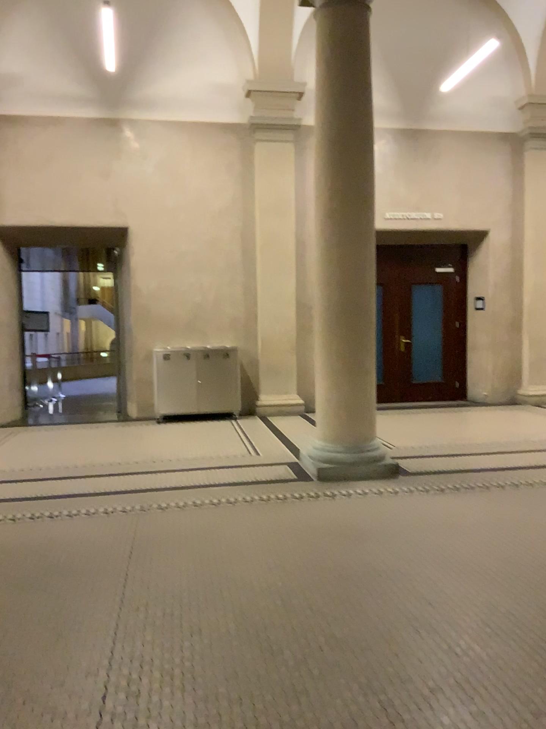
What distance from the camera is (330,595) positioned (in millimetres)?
2906

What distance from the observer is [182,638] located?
2533mm

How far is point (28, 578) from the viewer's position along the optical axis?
3.17m

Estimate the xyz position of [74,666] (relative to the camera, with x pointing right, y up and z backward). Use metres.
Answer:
(-0.76, -1.19, -2.33)

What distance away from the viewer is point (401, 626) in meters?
2.60

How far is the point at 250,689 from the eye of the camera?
2176 mm

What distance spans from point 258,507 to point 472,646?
84.2 inches

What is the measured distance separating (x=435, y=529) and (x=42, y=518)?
2643 mm

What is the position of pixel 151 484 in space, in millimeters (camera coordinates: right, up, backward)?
(-994, -1046, -4977)

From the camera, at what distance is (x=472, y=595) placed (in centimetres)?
291

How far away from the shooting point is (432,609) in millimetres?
2756

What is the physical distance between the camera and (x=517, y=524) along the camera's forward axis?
3928 millimetres

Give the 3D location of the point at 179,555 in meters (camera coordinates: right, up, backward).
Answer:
(-0.53, -1.13, -3.44)

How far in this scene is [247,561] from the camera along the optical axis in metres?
3.35

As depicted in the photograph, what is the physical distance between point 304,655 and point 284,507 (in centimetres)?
197
